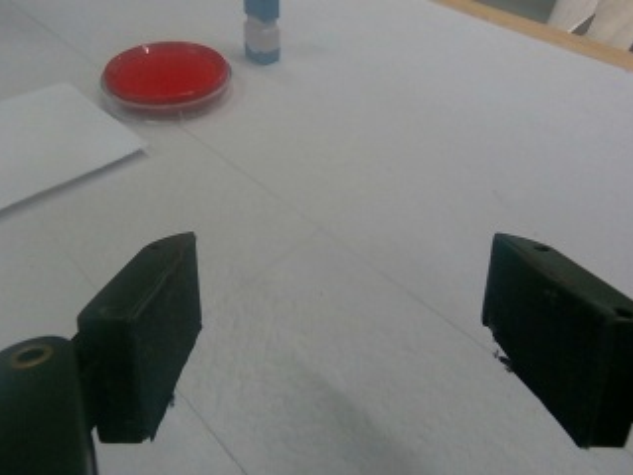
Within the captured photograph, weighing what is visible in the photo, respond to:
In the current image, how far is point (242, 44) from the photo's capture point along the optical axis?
331mm

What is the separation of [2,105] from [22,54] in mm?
72

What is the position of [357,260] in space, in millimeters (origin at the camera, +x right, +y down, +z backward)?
(18, 10, -193)

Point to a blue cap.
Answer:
(262, 6)

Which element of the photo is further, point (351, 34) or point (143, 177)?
point (351, 34)

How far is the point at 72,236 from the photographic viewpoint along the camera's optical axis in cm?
19.0

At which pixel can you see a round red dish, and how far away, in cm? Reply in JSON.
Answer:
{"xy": [165, 76], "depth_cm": 26.7}

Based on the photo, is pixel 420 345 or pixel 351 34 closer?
pixel 420 345

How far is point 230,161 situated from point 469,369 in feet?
0.511

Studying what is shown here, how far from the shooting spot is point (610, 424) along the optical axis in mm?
71

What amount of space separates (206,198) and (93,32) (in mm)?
219

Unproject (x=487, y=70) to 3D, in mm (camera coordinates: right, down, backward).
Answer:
(129, -126, -326)

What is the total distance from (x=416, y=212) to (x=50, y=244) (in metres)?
0.171

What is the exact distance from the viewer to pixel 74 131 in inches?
9.51

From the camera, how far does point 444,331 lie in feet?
0.561

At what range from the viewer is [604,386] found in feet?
0.226

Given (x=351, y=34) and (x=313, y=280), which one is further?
(x=351, y=34)

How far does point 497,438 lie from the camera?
0.145 m

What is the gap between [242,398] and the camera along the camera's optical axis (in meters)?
0.148
